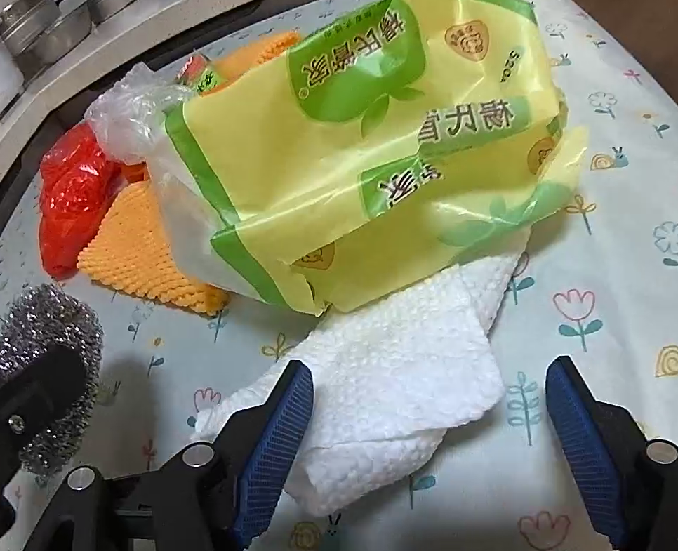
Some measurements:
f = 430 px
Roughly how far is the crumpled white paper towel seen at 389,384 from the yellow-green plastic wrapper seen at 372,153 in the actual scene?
approx. 7.5 centimetres

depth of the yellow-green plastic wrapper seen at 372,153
approx. 14.1 centimetres

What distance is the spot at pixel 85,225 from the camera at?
approx. 26.5 centimetres

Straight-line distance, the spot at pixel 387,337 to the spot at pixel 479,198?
approx. 5.4 centimetres

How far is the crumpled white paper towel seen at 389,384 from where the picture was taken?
approx. 12.4 centimetres

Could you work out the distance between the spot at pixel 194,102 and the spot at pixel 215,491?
approx. 12.1 centimetres

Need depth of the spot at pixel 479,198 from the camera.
approx. 13.4 centimetres

